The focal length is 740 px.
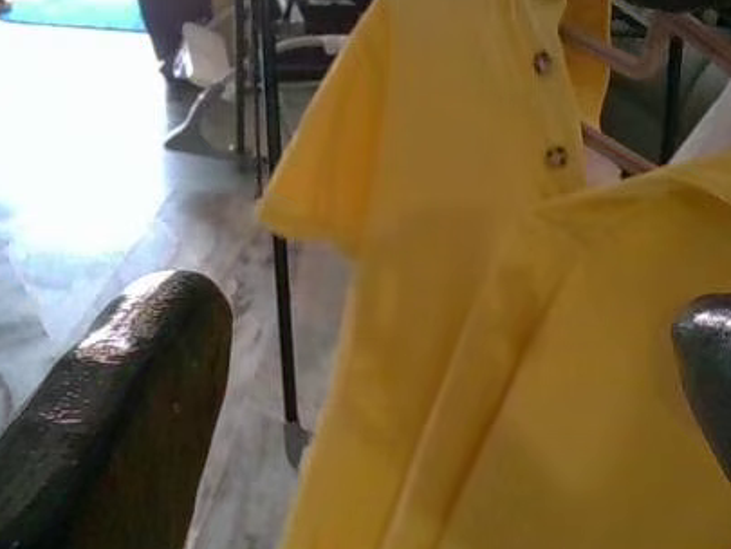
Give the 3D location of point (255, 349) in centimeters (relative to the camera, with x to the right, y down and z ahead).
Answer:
(-17.1, 11.8, 117.5)

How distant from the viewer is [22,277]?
4.151 feet

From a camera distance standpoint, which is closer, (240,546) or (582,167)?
(582,167)

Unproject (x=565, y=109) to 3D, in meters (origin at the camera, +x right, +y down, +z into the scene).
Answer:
(0.098, -0.081, 0.352)

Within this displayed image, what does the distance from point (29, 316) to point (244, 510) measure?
1.647ft

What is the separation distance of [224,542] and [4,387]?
41.0cm

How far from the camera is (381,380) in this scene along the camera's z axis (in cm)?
46.9

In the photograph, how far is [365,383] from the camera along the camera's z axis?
475mm

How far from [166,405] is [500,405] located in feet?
1.091

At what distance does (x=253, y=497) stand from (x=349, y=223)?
0.611 metres

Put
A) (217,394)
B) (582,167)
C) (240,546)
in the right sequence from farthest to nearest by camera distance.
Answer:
(240,546) → (582,167) → (217,394)

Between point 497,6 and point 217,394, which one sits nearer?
point 217,394

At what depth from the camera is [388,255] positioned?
1.452ft

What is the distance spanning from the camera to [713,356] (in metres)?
0.090

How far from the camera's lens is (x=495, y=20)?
37.3 centimetres

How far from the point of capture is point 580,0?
1.229ft

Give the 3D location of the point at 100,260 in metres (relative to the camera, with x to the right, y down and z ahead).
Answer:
(-0.461, -0.024, 1.318)

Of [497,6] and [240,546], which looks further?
[240,546]

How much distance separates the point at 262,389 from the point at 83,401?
3.480ft

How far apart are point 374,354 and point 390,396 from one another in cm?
2.8

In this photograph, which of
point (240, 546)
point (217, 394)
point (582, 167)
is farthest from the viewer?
point (240, 546)

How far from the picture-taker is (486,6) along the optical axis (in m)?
0.375

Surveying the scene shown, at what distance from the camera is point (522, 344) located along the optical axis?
0.378 metres
